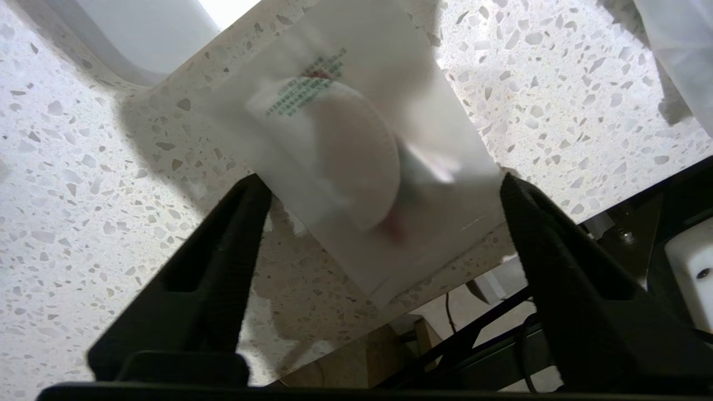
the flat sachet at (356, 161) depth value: 128 mm.
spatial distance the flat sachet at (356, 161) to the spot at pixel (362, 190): 11 mm.
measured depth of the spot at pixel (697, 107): 124 mm.
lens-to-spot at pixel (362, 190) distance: 133 mm.
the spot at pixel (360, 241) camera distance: 141 mm.
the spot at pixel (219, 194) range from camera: 130 mm.
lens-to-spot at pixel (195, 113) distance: 117 mm.
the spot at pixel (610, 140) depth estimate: 127 mm.
